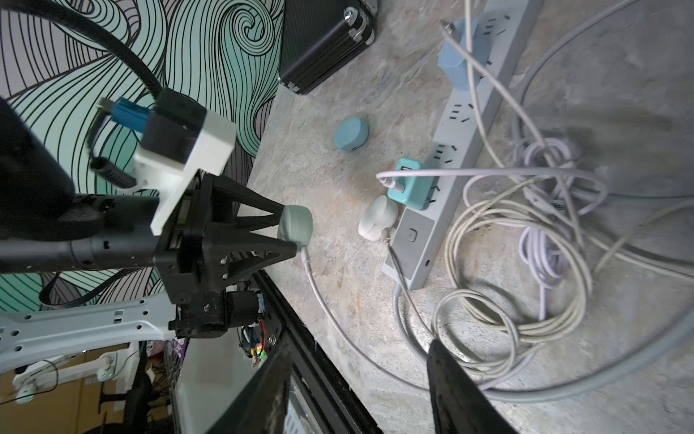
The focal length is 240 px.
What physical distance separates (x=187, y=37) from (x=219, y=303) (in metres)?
0.530

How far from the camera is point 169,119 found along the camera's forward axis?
0.139m

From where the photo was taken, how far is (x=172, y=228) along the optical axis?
7.14 inches

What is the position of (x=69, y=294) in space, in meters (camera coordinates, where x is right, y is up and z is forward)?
(-0.649, -0.170, 0.556)

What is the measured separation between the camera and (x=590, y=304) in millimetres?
192

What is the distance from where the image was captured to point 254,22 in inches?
23.47

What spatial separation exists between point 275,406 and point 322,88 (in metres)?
0.504

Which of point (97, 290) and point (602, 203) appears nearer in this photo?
point (602, 203)

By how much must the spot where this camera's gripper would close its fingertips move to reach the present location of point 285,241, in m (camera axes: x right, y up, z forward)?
(-0.065, 0.028, 0.135)

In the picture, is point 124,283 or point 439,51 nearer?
point 439,51

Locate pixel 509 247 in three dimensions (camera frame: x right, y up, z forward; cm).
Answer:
(15.1, -3.0, 23.5)

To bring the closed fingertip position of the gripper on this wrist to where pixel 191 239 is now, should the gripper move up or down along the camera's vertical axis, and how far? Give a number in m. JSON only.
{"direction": "up", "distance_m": 0.033}

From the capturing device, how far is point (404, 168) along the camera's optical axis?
0.778ft

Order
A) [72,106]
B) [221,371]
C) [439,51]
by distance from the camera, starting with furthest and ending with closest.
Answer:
[221,371] > [72,106] > [439,51]

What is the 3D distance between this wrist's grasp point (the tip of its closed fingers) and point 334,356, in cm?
29.4

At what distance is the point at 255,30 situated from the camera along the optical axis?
602 mm

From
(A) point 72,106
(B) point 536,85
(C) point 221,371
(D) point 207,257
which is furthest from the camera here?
(C) point 221,371

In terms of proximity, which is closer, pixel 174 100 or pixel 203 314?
pixel 174 100

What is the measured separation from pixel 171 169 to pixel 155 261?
60 millimetres

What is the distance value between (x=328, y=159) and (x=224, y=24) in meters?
0.426

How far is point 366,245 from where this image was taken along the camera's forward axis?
0.346m

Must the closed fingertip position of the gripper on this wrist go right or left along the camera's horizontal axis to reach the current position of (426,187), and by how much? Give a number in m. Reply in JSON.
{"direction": "right", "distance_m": 0.074}

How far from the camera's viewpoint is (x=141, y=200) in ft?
0.631

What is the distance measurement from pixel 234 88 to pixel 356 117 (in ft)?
1.380

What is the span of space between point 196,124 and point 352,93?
1.072 feet

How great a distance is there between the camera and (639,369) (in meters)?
0.171

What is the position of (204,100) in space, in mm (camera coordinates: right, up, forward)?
(-356, 256, 583)
